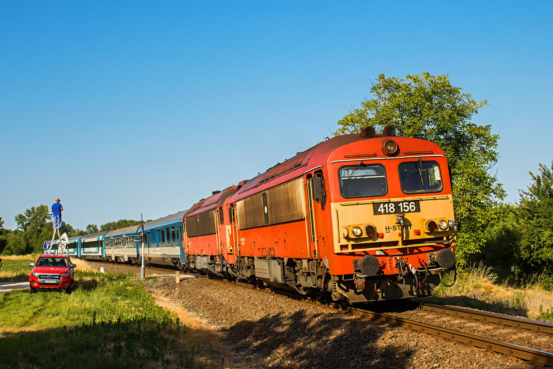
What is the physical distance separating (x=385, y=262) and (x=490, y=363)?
11.8ft

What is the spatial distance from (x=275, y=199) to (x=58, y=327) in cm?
628

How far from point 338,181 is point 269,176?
5052 millimetres

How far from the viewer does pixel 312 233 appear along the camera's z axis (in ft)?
35.5

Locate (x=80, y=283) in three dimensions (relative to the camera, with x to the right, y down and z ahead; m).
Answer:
(-9.01, 4.56, 21.62)

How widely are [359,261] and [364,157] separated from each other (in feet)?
7.44

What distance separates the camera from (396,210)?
32.6ft

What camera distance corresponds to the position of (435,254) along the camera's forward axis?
9.77 meters

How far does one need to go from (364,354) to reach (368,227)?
2803 mm

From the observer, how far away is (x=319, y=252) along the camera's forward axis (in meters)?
10.5

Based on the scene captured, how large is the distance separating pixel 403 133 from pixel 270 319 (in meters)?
15.3

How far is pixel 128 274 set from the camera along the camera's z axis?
28.5m

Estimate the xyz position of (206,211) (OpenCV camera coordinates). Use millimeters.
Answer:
(-3448, 1346, 23182)

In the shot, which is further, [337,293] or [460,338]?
[337,293]

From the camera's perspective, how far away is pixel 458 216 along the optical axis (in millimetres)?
22317

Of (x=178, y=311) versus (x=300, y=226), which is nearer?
(x=300, y=226)

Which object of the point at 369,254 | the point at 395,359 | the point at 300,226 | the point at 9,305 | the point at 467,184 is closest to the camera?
the point at 395,359

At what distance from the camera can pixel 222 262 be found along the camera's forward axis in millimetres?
21124

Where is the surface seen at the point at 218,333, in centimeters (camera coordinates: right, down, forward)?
(-148, 381, 1204)

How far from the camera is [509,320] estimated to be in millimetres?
8009

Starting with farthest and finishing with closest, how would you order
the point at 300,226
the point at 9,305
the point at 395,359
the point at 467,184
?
the point at 467,184 → the point at 9,305 → the point at 300,226 → the point at 395,359

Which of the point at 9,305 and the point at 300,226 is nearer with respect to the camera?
the point at 300,226

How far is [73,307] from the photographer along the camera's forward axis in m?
14.0
